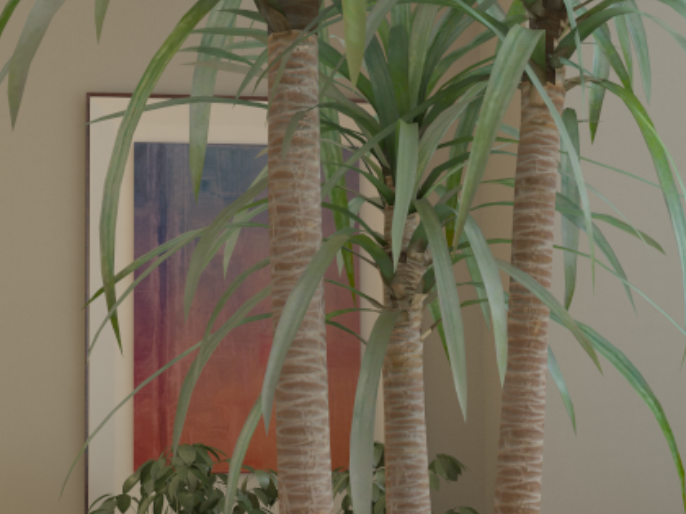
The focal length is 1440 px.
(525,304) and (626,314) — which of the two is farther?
(626,314)

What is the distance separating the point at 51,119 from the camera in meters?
5.99

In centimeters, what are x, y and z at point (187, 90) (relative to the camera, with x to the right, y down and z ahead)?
(-64, -68, 606)

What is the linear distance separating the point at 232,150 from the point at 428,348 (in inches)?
45.1

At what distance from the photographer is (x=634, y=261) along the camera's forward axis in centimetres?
516

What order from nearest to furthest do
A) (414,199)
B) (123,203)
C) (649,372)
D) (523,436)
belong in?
(523,436) < (414,199) < (649,372) < (123,203)

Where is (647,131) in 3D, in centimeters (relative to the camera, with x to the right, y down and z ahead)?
(29, -12, 138)

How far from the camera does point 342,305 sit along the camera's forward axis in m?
5.95

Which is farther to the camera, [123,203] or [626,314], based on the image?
[123,203]

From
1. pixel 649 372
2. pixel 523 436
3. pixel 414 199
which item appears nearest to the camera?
pixel 523 436

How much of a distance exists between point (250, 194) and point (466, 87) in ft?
0.80

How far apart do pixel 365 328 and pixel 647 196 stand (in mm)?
1373

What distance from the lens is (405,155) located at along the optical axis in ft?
3.92

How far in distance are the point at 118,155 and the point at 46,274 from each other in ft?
15.3

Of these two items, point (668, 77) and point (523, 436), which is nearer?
point (523, 436)

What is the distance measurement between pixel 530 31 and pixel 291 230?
266mm

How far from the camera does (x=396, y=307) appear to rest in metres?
1.38

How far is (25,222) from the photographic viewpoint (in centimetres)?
593

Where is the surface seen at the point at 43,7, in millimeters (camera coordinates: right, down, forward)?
(-188, -156, 939)

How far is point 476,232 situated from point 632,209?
4034 mm

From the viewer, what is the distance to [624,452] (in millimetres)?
5057

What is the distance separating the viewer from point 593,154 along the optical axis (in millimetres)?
5197

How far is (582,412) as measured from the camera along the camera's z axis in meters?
5.06
